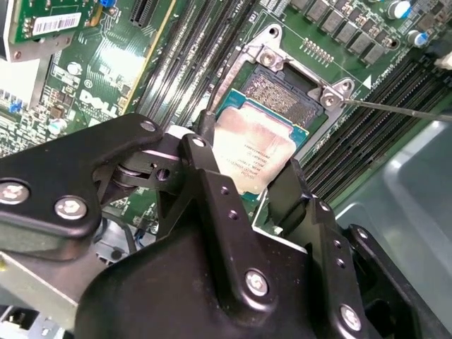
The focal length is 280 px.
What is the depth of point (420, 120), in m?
0.181
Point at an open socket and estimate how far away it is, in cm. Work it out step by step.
Location: (282, 95)
Opposite edges: (249, 75), (319, 115)
Span in the image = sqrt((319 - 249)^2 + (115 - 75)^2) = 81 px
Actual span ≈ 5.2 cm
Distance from the camera = focal length * actual span / span in the image = 280 * 5.2 / 81 = 18.0 cm
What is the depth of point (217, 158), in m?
0.144
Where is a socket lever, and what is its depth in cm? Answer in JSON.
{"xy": [395, 108], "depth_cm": 13.4}
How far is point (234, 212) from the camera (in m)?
0.079
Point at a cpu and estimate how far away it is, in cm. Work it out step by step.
Location: (249, 151)
Opposite edges: (214, 123), (282, 167)
Span in the image = sqrt((282 - 214)^2 + (167 - 123)^2) = 81 px
Actual span ≈ 4.3 cm
Distance from the camera = focal length * actual span / span in the image = 280 * 4.3 / 81 = 14.9 cm
